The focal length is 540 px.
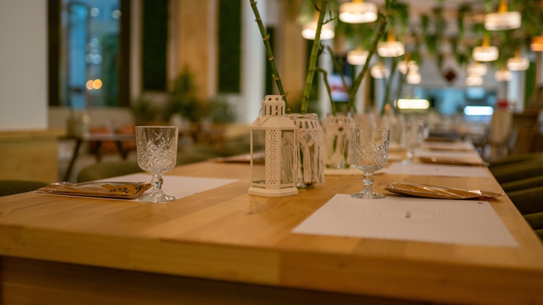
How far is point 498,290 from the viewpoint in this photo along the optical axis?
0.70 meters

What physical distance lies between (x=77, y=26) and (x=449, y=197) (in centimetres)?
886

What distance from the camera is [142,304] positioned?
103cm

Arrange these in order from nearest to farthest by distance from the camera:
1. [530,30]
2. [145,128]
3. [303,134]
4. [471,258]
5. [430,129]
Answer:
[471,258] → [145,128] → [303,134] → [430,129] → [530,30]

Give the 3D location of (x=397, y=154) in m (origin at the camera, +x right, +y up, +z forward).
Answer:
(0.66, -0.01, 2.86)

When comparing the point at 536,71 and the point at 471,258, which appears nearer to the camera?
the point at 471,258

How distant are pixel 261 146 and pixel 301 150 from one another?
134 centimetres

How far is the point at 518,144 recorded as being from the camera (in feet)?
31.5

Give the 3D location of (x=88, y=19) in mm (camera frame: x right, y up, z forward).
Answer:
(-3117, 2258, 9267)

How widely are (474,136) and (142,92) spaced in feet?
20.3

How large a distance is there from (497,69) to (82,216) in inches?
800

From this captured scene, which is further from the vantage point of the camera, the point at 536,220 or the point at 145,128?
the point at 536,220

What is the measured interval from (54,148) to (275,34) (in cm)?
1058

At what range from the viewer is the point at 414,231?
92cm

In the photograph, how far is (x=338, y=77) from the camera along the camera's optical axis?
20359 millimetres

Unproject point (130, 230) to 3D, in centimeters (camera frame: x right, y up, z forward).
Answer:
(-24, -13, 92)

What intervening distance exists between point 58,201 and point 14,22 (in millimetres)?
3179

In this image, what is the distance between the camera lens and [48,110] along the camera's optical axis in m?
8.24

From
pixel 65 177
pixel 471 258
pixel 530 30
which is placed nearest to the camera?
pixel 471 258

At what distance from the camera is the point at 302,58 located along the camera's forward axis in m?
13.8

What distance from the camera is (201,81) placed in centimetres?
941

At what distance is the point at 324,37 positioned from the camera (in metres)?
9.64

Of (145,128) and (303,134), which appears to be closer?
(145,128)
